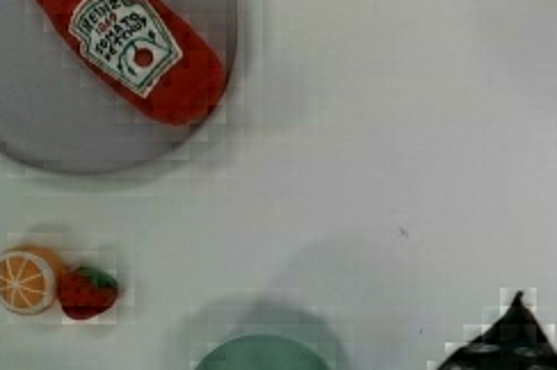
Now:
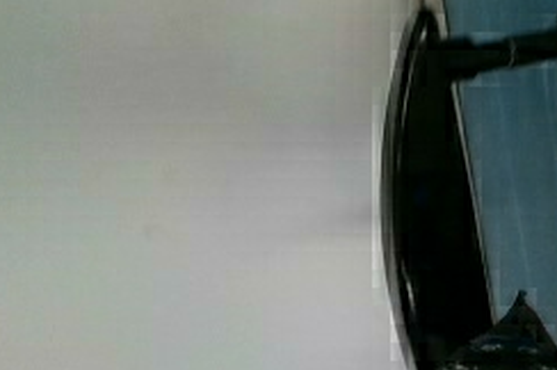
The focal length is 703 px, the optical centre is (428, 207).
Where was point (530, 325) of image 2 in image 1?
on the gripper
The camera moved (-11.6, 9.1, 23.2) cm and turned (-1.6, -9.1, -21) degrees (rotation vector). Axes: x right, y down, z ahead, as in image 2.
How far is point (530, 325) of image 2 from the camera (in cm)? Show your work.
Match in image 1: it moves with the camera, so can't triangulate
Depth by eye ≈ 14.8 cm
